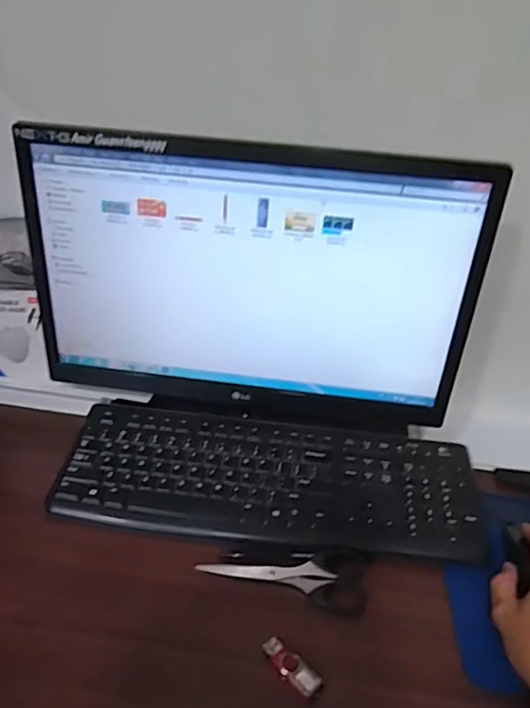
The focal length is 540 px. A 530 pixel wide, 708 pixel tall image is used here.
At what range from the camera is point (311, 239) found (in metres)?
0.512

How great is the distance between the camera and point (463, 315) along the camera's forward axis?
0.528m

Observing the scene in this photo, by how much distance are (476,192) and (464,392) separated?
295mm

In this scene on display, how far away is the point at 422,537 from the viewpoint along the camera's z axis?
53.6cm

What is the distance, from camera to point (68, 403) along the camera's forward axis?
67.2cm

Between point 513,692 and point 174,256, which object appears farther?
point 174,256

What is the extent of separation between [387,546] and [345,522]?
0.149 feet

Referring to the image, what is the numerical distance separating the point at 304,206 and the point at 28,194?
0.264 meters

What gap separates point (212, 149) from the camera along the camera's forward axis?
19.62 inches

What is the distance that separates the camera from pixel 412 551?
1.723 ft

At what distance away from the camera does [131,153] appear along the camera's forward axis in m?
0.491

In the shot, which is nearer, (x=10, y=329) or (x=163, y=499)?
(x=163, y=499)

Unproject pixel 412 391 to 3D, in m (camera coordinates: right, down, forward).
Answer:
(0.159, 0.040, 0.583)

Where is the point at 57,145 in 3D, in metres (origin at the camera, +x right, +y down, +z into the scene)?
(-0.190, -0.190, 0.495)

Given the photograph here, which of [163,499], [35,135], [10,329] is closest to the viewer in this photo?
[35,135]

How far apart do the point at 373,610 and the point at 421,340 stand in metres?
0.260

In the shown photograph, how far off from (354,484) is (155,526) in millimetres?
212

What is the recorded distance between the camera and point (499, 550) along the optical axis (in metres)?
0.539

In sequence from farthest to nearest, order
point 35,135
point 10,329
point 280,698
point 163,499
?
1. point 10,329
2. point 163,499
3. point 35,135
4. point 280,698

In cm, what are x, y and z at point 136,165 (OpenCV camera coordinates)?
(-11.8, -17.3, 49.8)

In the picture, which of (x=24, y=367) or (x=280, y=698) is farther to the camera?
(x=24, y=367)

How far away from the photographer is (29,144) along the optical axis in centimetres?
49.7

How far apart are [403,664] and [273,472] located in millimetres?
219
